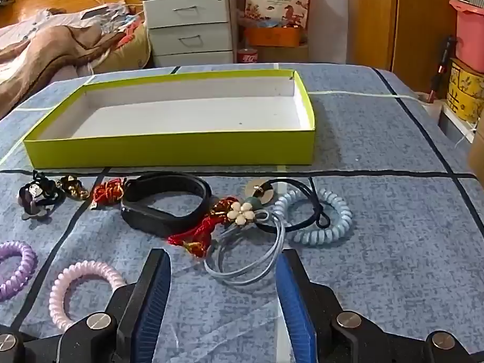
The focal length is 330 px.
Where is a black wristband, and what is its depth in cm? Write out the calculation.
Position in the image: (148, 219)
Edge pixels: (121, 204), (211, 204)
Apparent span = 211 − 121 = 90 px
Physical span ≈ 6.3 cm
Distance = focal length × physical span ÷ apparent span = 330 × 6.3 ÷ 90 = 23.1 cm
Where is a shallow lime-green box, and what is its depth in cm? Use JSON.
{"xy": [215, 117], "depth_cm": 34.7}
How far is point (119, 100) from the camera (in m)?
0.402
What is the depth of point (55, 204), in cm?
24.9
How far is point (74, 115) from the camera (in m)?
0.376
